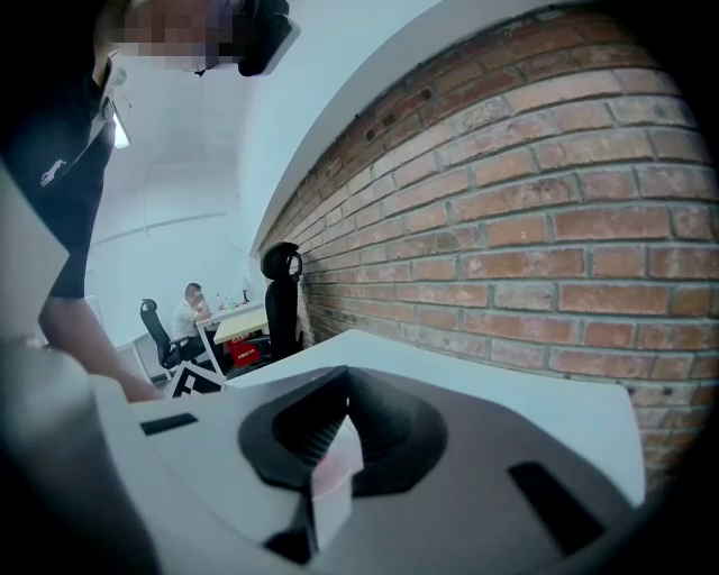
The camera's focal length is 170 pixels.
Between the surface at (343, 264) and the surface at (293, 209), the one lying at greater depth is the surface at (293, 209).
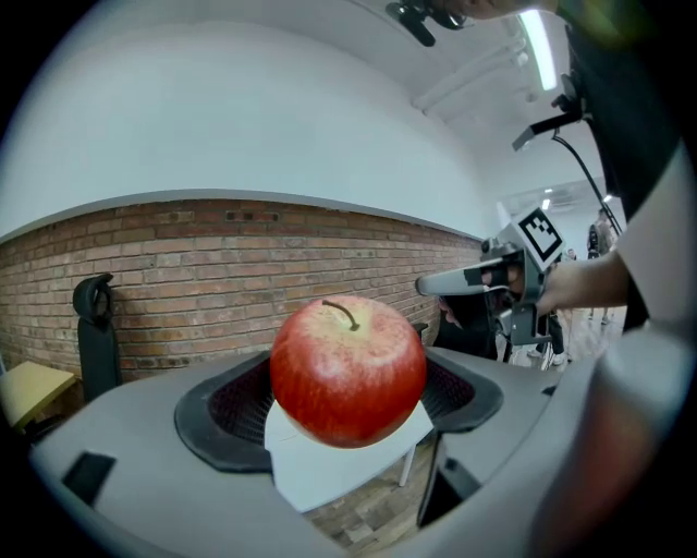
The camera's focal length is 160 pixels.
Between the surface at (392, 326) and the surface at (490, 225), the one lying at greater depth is the surface at (490, 225).
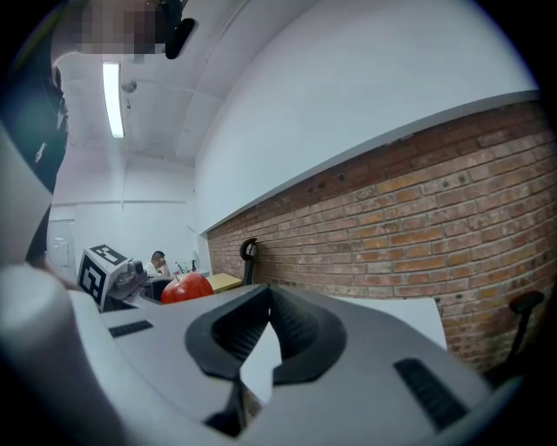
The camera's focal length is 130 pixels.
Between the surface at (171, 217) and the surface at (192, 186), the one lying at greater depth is the surface at (192, 186).
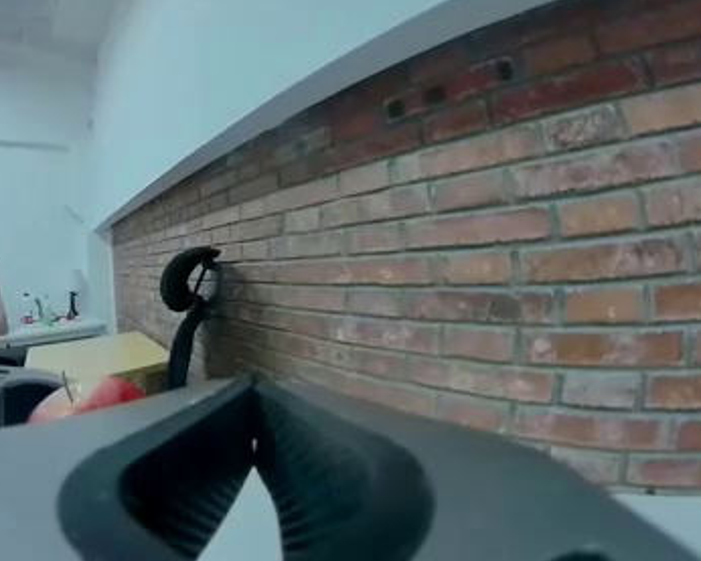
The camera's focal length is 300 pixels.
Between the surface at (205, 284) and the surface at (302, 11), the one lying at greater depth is the surface at (205, 284).
